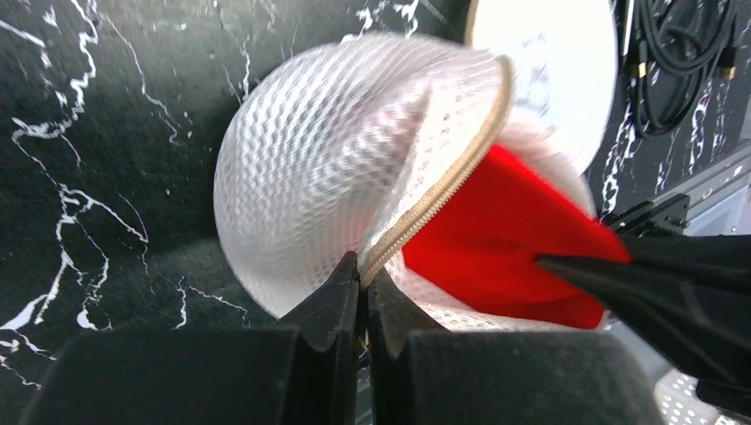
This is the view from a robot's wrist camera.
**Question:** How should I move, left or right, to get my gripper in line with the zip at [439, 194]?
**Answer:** I'm going with right.

